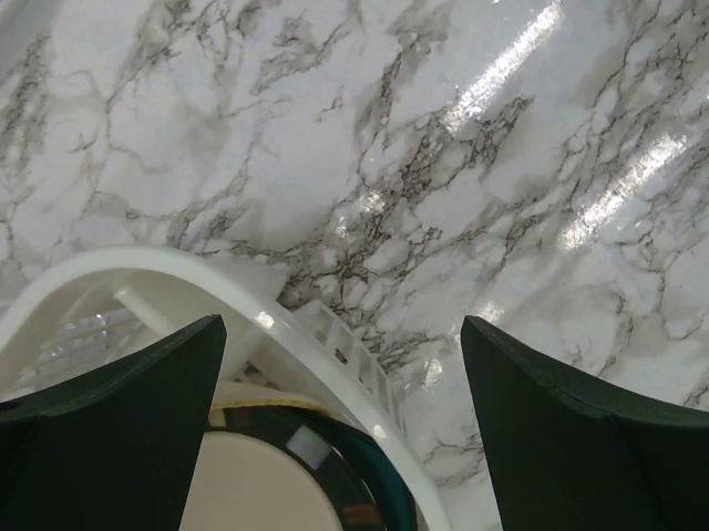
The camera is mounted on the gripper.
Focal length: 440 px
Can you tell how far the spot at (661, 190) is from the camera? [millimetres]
335 millimetres
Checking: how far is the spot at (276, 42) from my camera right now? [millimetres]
342 millimetres
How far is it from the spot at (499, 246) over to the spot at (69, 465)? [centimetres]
33.0 centimetres
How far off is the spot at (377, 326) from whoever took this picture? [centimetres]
37.4 centimetres
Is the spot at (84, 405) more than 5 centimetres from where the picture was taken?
yes
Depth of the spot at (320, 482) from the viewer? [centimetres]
26.5 centimetres
